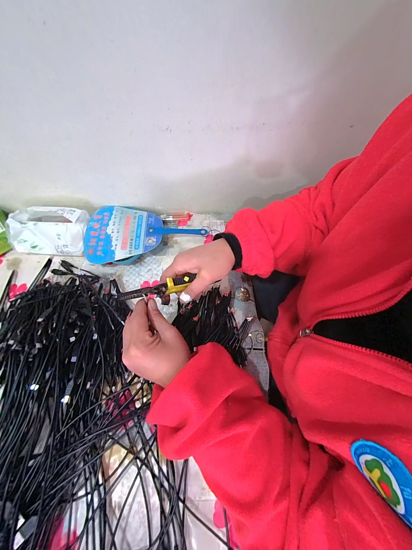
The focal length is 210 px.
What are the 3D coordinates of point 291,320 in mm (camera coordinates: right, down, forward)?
(165, 88, 413)

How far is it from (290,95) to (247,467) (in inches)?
19.38

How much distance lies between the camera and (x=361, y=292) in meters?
0.21

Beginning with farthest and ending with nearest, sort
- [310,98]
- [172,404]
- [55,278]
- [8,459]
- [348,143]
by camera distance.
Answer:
[55,278]
[348,143]
[310,98]
[8,459]
[172,404]

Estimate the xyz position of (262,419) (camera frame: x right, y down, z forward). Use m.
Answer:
(0.071, 0.181, 0.269)

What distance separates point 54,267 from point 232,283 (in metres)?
0.38

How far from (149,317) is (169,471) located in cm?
21.3

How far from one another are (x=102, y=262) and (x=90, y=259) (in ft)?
0.10

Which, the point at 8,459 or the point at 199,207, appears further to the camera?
the point at 199,207

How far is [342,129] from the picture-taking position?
36.4cm

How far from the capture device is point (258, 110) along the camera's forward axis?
33.5 centimetres

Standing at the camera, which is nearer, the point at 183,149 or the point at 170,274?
the point at 170,274

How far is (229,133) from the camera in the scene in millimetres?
364

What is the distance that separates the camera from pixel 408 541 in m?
0.14

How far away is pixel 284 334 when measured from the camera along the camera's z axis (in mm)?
404

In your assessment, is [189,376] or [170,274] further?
[170,274]

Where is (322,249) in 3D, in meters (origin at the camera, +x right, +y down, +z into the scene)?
(0.167, -0.036, 0.309)

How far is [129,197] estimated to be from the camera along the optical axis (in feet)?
1.57

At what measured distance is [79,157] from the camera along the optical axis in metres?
0.39

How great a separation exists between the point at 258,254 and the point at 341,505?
26.6 cm

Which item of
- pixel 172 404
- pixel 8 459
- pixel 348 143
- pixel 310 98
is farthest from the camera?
pixel 348 143

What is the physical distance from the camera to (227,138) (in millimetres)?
369

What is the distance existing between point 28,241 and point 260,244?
1.563 ft
